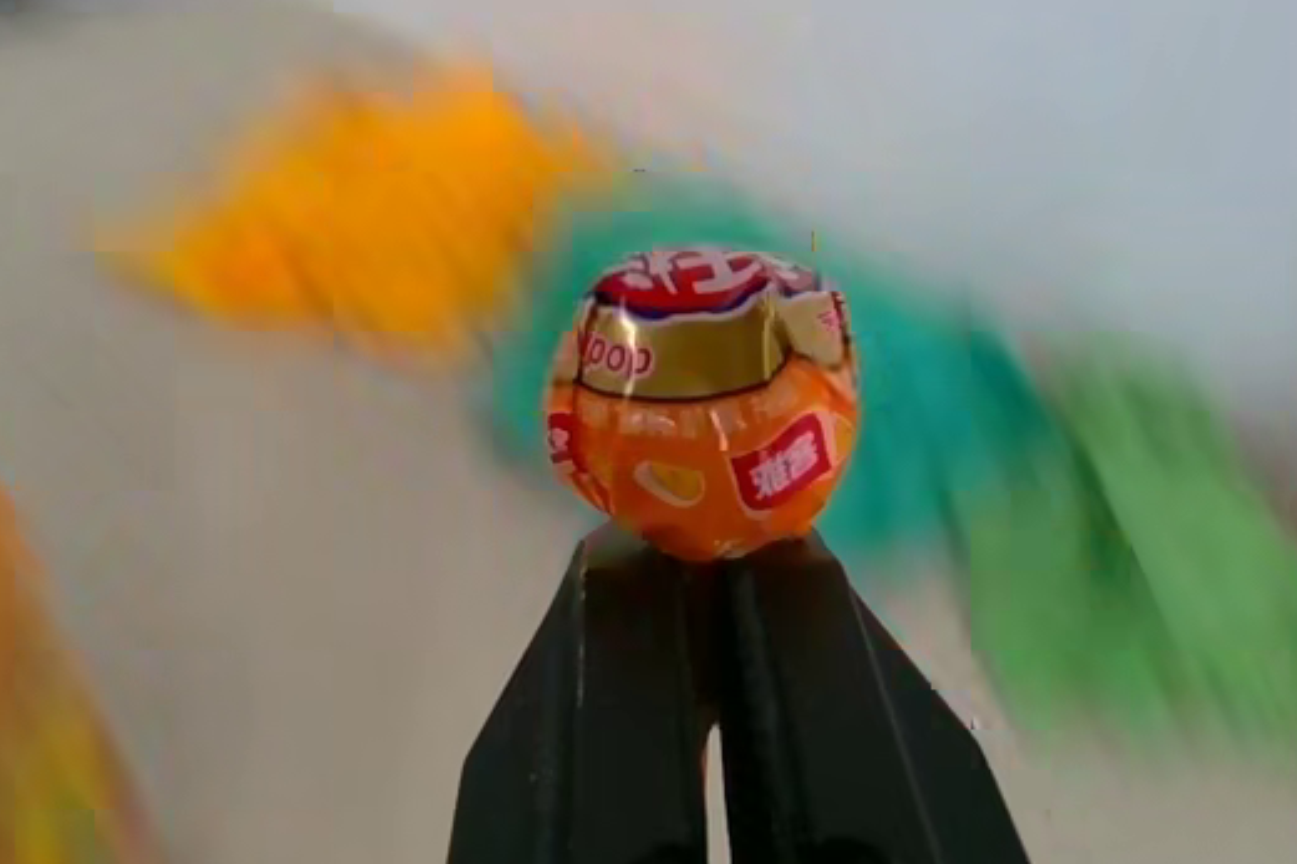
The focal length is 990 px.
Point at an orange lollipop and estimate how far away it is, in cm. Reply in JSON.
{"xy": [703, 404], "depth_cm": 7.1}
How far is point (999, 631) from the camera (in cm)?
42.2
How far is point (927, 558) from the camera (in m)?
0.442
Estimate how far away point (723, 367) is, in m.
0.072
